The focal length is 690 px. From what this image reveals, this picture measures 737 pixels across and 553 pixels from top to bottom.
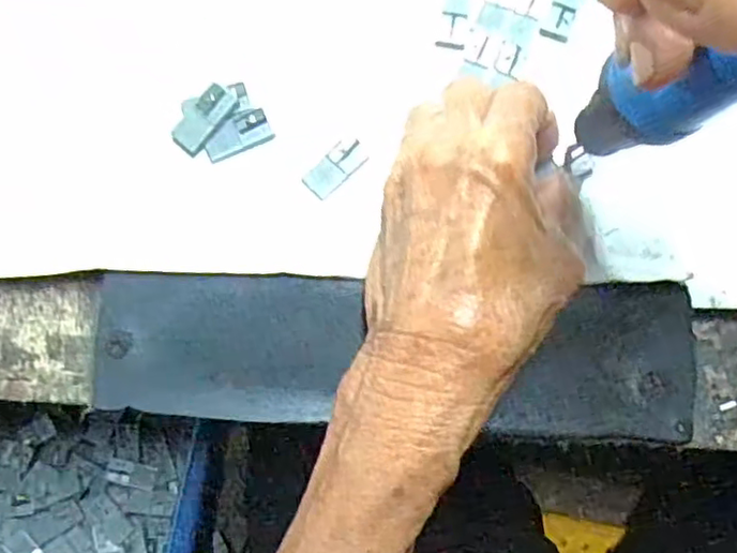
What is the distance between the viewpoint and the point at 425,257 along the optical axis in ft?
0.68

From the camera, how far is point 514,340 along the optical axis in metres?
0.20

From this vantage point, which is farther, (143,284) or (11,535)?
(11,535)

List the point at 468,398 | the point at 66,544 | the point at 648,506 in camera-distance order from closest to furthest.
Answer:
the point at 468,398, the point at 66,544, the point at 648,506

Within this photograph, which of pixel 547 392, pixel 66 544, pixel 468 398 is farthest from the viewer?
pixel 66 544

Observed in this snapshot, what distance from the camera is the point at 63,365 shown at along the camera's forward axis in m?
0.25

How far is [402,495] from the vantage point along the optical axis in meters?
0.20

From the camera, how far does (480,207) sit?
0.663 feet

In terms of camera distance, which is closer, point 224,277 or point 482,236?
point 482,236

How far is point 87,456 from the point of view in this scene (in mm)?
397

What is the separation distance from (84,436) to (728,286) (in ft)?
1.12

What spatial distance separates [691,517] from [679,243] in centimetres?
24.9

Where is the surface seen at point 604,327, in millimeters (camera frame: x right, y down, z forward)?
(86, 19, 252)

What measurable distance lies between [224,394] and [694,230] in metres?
0.19

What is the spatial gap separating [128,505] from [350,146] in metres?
0.26

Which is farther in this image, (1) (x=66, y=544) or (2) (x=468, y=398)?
(1) (x=66, y=544)

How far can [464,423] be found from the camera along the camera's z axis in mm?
201

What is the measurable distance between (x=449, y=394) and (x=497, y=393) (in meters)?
0.01

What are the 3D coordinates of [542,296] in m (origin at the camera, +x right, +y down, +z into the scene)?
(0.053, 0.006, 0.210)

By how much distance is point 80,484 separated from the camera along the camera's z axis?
1.294 ft

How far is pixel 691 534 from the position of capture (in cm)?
43.0

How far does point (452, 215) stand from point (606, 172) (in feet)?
0.34

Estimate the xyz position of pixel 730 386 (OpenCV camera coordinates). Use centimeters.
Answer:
(13.5, 4.1, 25.7)
